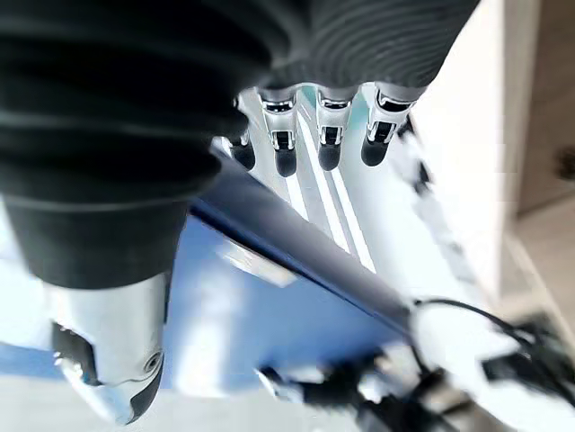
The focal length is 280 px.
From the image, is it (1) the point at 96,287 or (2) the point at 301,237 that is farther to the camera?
(2) the point at 301,237

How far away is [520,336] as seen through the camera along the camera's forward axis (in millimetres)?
301

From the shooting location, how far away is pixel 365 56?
6.7 centimetres

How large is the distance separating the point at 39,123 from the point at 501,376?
39.5 cm

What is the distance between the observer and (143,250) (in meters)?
0.060

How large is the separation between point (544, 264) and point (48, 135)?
0.572 meters

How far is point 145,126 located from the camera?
0.045 meters

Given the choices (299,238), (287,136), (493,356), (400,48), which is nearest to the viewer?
(400,48)

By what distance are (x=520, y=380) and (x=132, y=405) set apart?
34.7 cm

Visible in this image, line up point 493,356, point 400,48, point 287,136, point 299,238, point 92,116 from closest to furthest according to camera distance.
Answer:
1. point 92,116
2. point 400,48
3. point 287,136
4. point 299,238
5. point 493,356

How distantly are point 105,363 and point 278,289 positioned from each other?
153 millimetres

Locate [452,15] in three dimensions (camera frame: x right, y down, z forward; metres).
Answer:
(0.035, -0.043, 0.057)

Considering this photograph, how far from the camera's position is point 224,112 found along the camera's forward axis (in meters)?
0.054

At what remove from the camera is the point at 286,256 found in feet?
0.686

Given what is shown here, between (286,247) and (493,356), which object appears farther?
(493,356)

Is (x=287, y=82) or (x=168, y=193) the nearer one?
(x=168, y=193)

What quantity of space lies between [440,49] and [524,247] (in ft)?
1.628

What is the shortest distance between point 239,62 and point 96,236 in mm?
41

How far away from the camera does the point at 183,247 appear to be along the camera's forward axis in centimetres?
17.4

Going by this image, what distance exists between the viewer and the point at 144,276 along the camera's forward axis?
66mm

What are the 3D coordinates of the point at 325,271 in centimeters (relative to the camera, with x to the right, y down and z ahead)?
(4.3, 3.7, 25.1)

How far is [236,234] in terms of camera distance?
17.5cm

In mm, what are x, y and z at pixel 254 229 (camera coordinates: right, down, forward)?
(-15, -1, 185)
